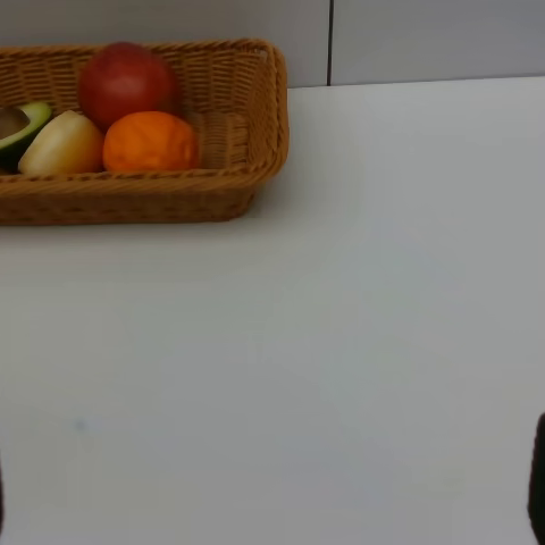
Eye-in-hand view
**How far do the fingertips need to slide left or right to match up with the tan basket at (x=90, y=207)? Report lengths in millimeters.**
Just about 118 millimeters left.

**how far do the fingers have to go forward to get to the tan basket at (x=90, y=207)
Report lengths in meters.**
The tan basket at (x=90, y=207): 0.389 meters.

